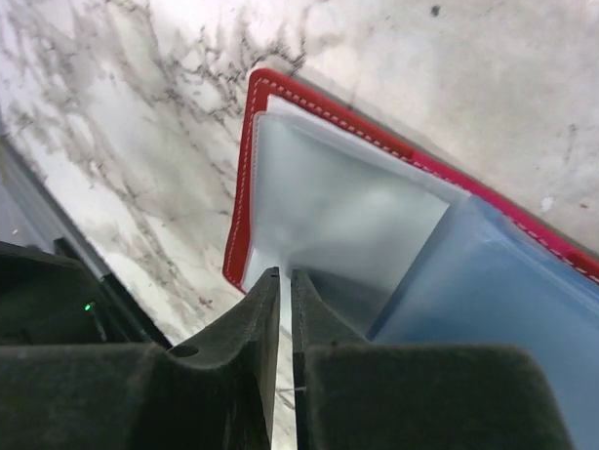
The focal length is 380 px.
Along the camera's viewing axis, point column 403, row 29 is 3.9 inches out.
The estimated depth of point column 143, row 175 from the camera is 8.9 inches.
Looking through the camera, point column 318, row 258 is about 5.7 inches away.
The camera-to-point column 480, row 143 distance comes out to 3.7 inches.
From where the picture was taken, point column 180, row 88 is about 6.8 inches away.
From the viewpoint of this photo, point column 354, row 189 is 4.8 inches away.
